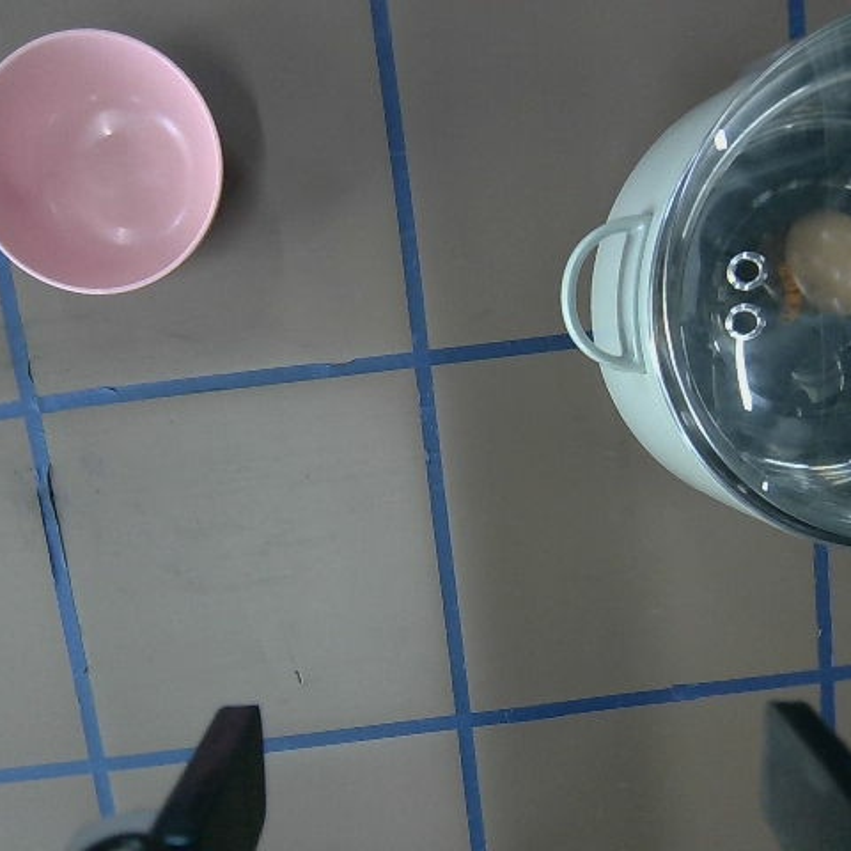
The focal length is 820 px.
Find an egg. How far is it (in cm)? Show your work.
Location: (835, 257)
Edge pixels: (835, 211), (835, 312)
Size in pixels = 312 - 211 = 101 px
Real size ≈ 5.2 cm
Depth = focal length * real size / size in pixels = 820 * 5.2 / 101 = 42.2 cm
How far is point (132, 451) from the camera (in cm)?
50.6
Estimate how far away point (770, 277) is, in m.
0.449
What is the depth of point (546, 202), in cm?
49.1
